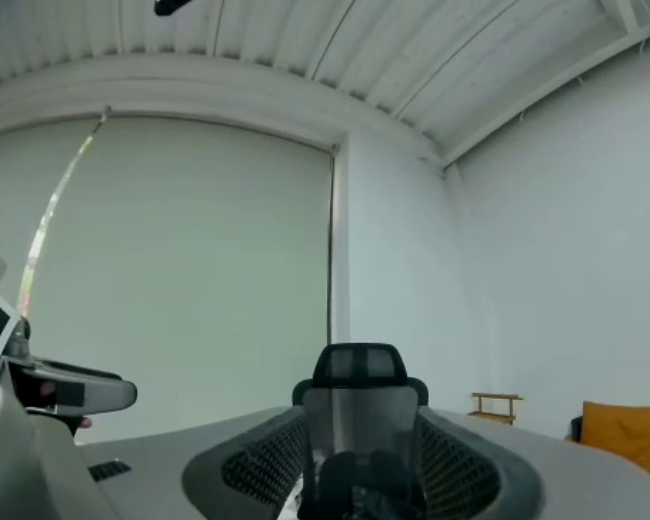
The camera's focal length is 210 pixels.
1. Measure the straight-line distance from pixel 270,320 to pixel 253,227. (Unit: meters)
0.532
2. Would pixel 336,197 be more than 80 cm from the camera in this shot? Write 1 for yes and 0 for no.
1
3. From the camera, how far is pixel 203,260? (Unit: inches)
42.5
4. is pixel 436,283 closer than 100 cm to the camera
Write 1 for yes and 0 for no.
0
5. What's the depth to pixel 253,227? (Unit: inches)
49.0
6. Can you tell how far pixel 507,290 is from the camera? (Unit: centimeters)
121.8
